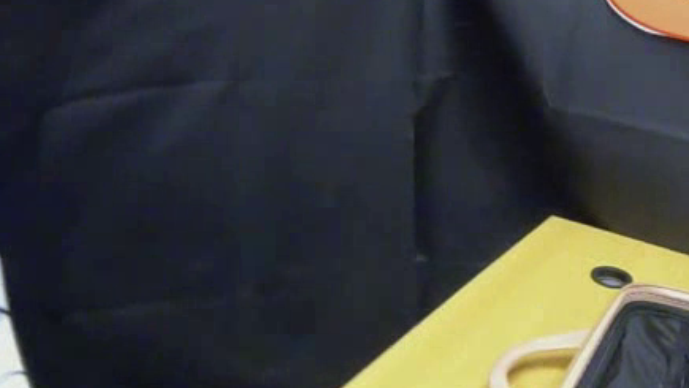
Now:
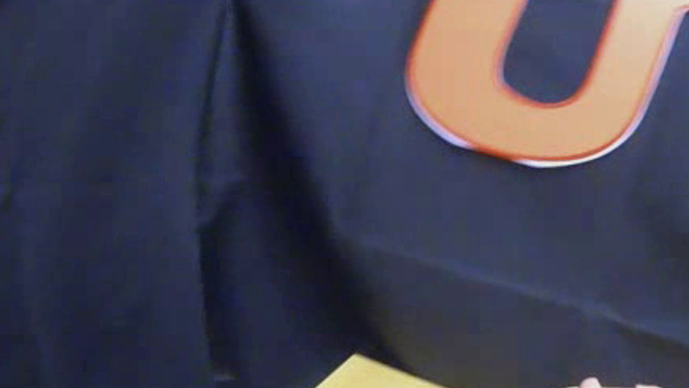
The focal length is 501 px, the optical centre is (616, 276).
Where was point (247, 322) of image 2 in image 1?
[449, 198]
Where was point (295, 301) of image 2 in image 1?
[496, 174]
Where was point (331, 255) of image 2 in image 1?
[538, 130]
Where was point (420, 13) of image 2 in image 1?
out of view
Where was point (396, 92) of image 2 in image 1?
out of view
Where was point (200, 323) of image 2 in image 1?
[405, 198]
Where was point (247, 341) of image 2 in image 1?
[447, 216]
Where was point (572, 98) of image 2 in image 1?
out of view
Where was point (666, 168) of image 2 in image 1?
out of view
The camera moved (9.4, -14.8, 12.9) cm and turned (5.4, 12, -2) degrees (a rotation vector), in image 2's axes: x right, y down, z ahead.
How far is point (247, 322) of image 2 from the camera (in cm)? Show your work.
Same point in image 1: (449, 198)
Lens distortion: too large to triangulate
Estimated depth ≈ 53.2 cm
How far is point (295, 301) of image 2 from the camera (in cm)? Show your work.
Same point in image 1: (496, 174)
Lens distortion: too large to triangulate
Estimated depth ≈ 54.5 cm
